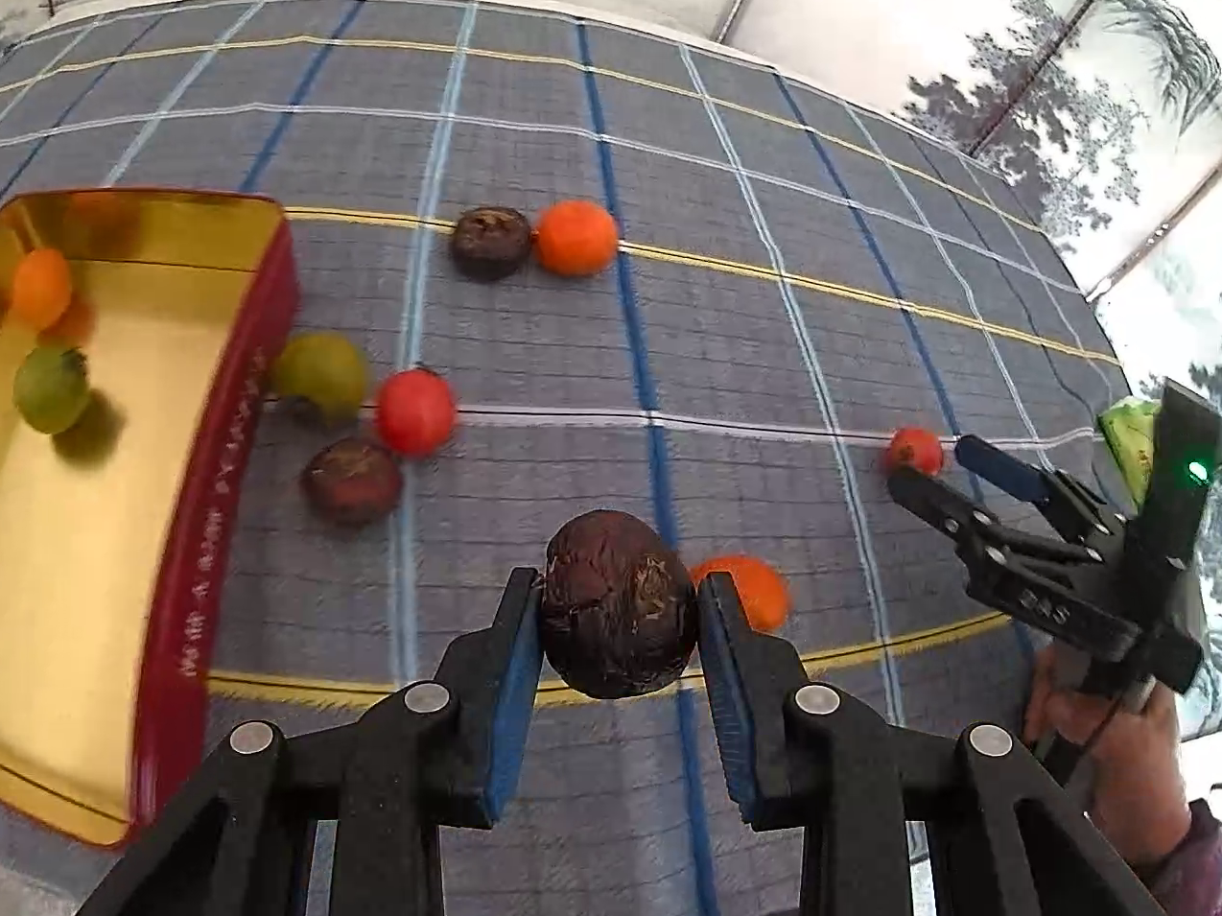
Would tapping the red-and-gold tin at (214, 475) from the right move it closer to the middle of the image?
no
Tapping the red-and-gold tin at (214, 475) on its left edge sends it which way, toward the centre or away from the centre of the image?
toward the centre
